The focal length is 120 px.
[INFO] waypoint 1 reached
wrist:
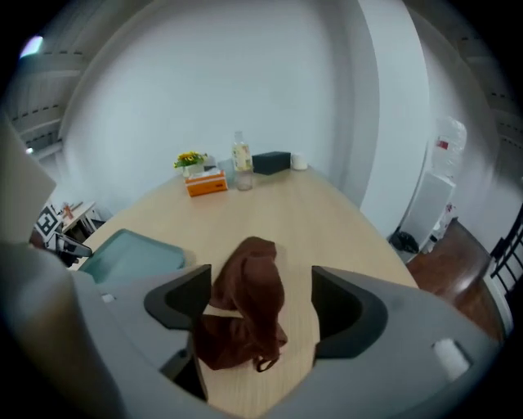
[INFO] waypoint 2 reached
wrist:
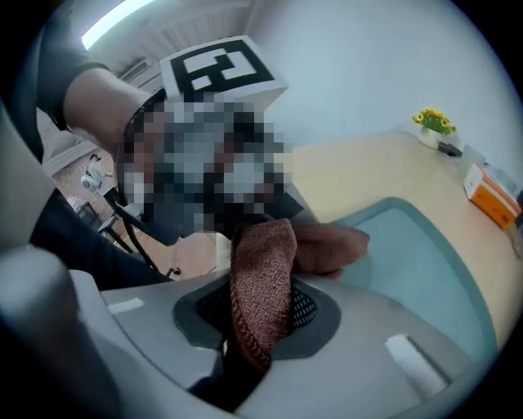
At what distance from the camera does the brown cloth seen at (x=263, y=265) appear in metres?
approx. 0.065 meters
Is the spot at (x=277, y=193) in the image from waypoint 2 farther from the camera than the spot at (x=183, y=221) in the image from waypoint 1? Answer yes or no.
no
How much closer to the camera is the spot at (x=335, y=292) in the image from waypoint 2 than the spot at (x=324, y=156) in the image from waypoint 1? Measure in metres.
0.723 meters
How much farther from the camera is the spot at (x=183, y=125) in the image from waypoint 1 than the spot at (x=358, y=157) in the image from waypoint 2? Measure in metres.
0.470 meters
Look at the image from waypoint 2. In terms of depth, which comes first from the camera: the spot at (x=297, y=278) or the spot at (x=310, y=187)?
the spot at (x=297, y=278)
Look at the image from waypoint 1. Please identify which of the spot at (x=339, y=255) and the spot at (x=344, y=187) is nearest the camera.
the spot at (x=339, y=255)
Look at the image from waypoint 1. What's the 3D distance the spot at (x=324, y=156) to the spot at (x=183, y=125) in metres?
approx. 1.038 meters
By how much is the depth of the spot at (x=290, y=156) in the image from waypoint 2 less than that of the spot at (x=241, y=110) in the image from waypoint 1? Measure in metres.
0.345 meters
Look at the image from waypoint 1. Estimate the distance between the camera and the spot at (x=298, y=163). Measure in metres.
approx. 0.660 meters
